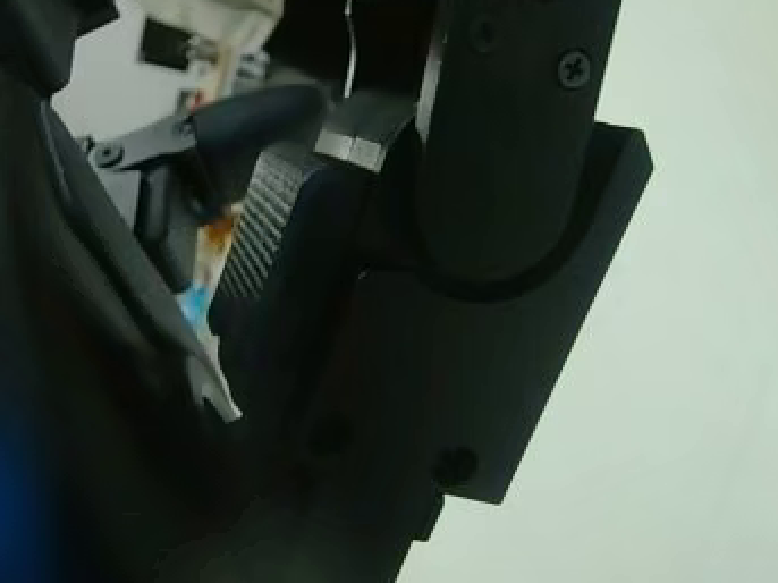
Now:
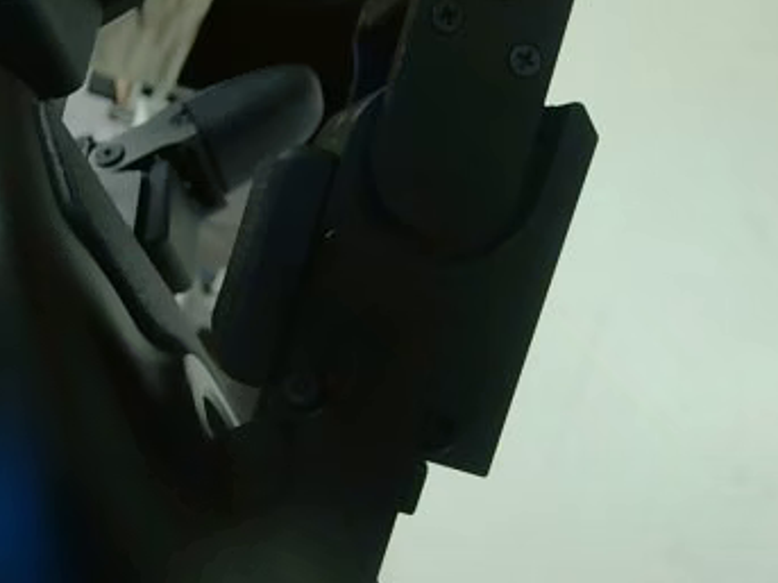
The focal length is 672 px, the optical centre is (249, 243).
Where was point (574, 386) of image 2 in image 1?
[726, 447]
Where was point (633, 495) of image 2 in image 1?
out of view
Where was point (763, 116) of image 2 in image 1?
out of view
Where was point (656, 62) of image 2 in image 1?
out of view
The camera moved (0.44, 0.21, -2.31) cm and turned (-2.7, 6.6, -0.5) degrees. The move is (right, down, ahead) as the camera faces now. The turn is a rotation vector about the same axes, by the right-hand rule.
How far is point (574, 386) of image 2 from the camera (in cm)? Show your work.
Same point in image 1: (726, 447)
Lens distortion: small
Without the rotation = (726, 447) rotated by (2.7, -6.6, 0.5) degrees = (611, 404)
Disparity in x = 611 - 574 = 37 px
Pixels from centre = 611 - 249 = 362 px
Depth = (focal length * move right - pixels from centre * move ahead) / disparity = (672 * 0.44 - 362 * (-2.31)) / 37 = (295.68 - (-836.22)) / 37 = 1131.9 / 37 = 30.6 cm
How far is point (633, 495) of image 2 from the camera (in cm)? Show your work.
Same point in image 1: out of view, so can't triangulate
Estimated depth: about 25.6 cm
